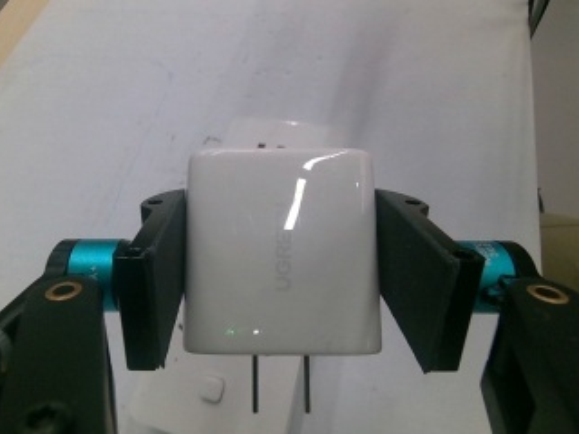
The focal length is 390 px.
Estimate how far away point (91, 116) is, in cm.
36.0
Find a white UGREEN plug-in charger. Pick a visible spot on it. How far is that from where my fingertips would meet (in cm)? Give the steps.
Where the fingertips would meet: at (277, 243), depth ≈ 11.4 cm
White UGREEN plug-in charger: at (283, 293), depth ≈ 9.1 cm
Forward = object depth − fingertip depth = 9.1 − 11.4 = -2.3 cm
Right of the fingertips ≈ -0.1 cm
Down from the fingertips ≈ 1.0 cm
Total distance = √(forward² + right² + down²) = √((-2.3)² + (-0.1)² + 1.0²) = 2.5 cm
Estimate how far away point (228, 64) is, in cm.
36.5
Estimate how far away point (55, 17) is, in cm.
44.2
